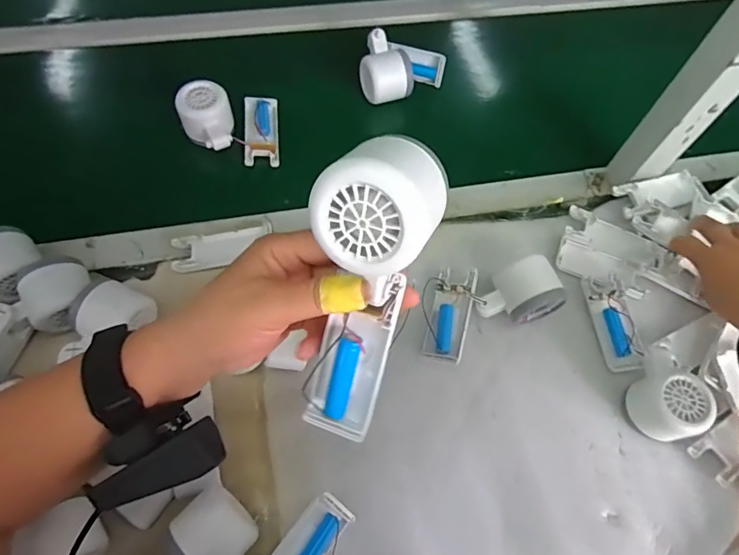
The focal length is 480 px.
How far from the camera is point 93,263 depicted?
0.489m

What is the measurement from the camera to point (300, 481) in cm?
41.7

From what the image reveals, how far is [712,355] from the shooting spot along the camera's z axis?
0.473m

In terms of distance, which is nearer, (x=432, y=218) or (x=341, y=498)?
(x=432, y=218)

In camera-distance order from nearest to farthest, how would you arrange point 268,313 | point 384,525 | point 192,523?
1. point 268,313
2. point 192,523
3. point 384,525

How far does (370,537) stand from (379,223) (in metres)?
0.306

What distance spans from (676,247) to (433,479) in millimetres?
351

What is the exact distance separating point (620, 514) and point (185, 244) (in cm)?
48.9

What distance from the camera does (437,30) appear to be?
29.01 inches

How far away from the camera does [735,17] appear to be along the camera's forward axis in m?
0.397

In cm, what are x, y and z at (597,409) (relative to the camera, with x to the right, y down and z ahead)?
(22.3, 12.9, 46.7)

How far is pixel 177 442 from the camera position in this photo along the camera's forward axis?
26.6 cm

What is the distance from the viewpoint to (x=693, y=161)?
0.627 meters

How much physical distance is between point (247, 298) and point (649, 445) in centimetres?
40.7

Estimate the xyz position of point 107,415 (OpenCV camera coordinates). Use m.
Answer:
(-0.145, 0.076, 0.263)

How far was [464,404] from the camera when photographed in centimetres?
45.7

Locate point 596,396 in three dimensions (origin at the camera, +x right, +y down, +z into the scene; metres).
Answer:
(0.224, 0.118, 0.473)

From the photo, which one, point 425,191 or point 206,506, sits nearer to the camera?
point 425,191

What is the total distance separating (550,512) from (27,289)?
0.508m

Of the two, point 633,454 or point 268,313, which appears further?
point 633,454

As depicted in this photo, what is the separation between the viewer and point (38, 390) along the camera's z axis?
0.884 feet

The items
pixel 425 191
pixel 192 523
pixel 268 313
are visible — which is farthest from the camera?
pixel 192 523

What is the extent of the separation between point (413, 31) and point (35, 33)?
20.12 inches
